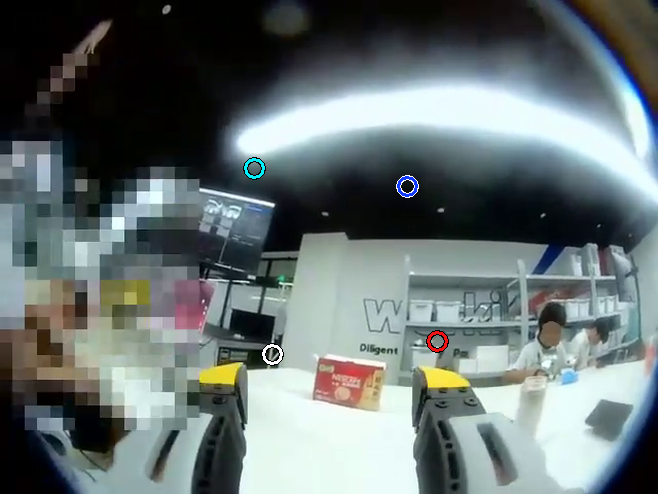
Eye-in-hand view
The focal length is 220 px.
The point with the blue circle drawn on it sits 2.28 meters from the camera.
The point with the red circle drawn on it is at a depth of 2.51 meters.
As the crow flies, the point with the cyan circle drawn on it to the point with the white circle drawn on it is 2.41 meters.
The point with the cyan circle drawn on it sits 2.35 meters from the camera.
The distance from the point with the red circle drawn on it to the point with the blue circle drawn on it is 1.98 meters.
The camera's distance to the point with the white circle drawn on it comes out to 2.71 meters.
